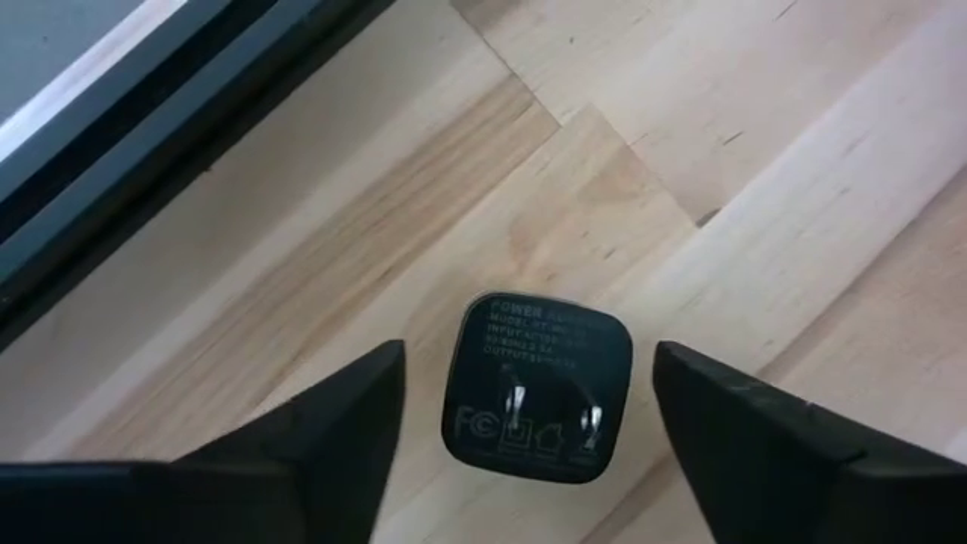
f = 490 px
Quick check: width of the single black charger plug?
1.2 inches

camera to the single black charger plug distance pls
3.3 inches

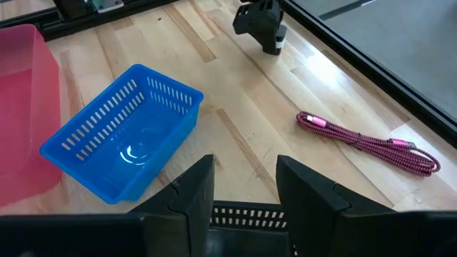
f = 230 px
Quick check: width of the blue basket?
6.0 inches

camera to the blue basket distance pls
12.2 inches

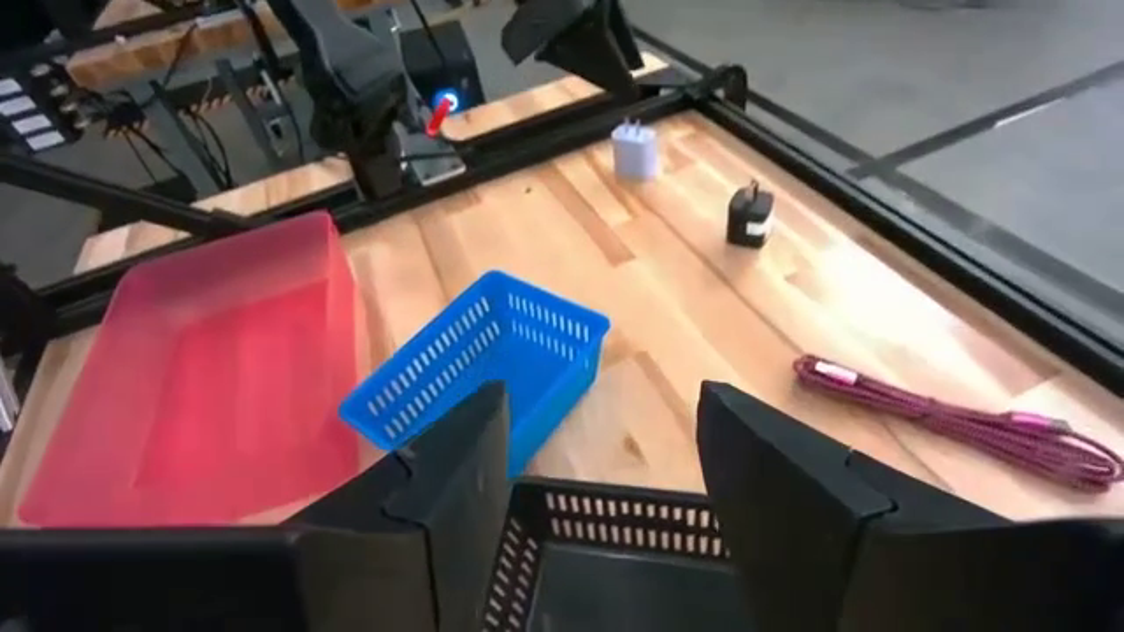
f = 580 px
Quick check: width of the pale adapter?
1.7 inches

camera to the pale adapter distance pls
22.5 inches

